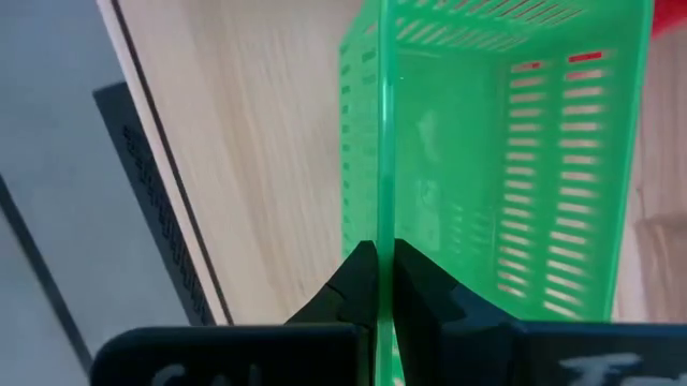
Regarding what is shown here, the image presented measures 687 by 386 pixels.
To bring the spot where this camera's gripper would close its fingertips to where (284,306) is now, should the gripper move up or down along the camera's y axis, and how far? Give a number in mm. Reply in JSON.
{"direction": "down", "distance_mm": 65}

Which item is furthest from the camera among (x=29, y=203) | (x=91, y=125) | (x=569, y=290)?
(x=29, y=203)

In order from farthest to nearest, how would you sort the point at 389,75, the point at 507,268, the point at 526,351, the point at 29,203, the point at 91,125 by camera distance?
the point at 29,203
the point at 91,125
the point at 507,268
the point at 389,75
the point at 526,351

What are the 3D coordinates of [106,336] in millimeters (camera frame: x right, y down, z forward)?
(-1057, 616, 1513)

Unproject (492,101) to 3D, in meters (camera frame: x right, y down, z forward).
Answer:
(0.073, -0.048, 0.175)

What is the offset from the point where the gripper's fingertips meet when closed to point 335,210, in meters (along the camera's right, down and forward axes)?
(-0.018, -0.009, 0.134)

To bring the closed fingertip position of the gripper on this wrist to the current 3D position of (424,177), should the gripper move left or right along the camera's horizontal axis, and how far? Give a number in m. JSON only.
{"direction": "right", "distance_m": 0.030}

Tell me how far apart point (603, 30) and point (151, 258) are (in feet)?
5.05

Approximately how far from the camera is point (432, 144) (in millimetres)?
177

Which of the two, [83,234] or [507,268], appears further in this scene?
[83,234]

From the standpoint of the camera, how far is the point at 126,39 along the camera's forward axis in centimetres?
25.1

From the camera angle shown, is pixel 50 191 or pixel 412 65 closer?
pixel 412 65

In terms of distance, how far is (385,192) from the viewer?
9.3 centimetres

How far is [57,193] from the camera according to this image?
52.68 inches

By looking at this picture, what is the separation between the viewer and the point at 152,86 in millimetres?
237

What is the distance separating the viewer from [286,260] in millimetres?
257

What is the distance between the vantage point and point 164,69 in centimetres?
23.8

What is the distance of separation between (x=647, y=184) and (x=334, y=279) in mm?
281

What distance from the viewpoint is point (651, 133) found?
0.24 metres

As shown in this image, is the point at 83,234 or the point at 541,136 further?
the point at 83,234

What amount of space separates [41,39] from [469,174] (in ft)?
5.14

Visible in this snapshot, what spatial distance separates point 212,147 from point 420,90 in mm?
153

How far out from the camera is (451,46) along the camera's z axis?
0.539 feet

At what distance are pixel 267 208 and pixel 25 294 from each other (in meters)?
1.90

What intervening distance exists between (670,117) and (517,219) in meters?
0.16

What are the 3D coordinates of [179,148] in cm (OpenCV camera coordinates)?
(-11.9, -3.4, 24.7)

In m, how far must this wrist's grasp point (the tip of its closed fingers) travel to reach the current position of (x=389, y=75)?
0.05
